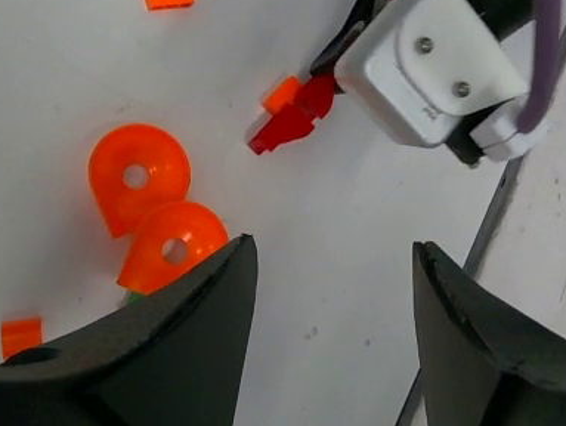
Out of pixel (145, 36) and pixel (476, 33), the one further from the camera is pixel (145, 36).
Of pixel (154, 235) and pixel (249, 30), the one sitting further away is pixel (249, 30).
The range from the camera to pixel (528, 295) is 42.1cm.
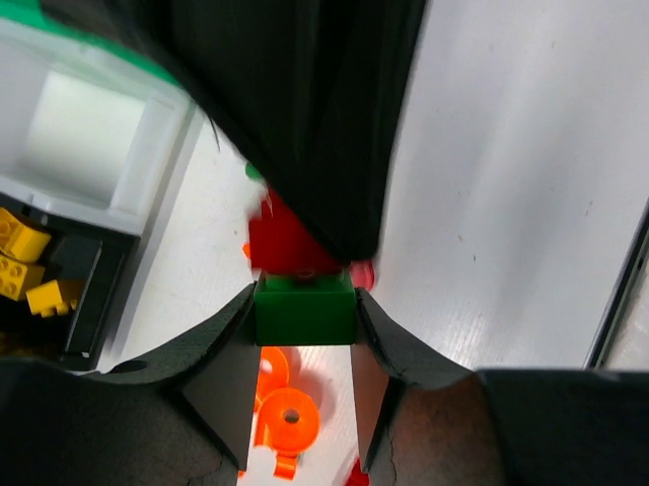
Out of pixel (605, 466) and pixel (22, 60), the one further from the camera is pixel (22, 60).
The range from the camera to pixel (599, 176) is 28.1cm.
